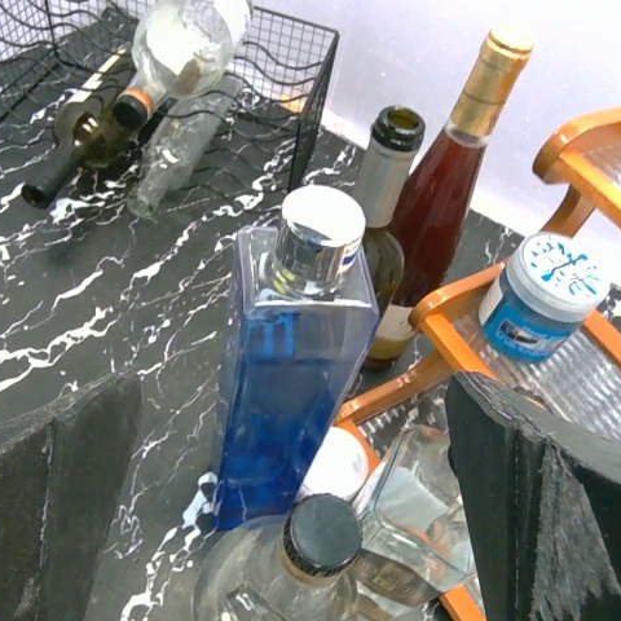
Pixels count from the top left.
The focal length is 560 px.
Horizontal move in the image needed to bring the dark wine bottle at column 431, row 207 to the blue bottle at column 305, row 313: left.
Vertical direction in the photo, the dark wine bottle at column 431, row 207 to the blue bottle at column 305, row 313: down.
